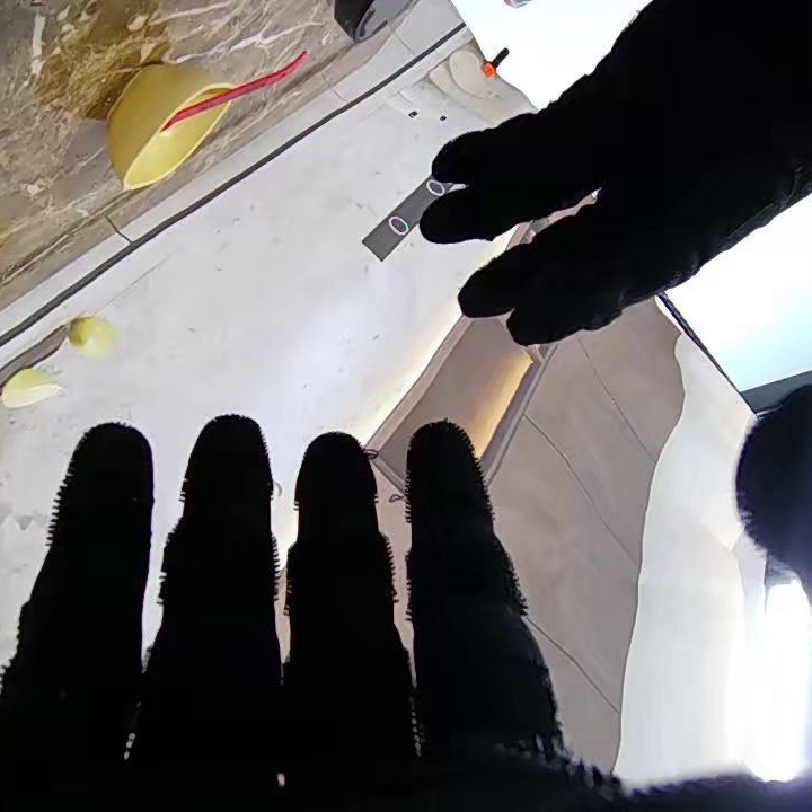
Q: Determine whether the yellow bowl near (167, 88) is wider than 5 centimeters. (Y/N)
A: Y.
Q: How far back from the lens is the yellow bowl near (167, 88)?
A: 37.1 centimeters.
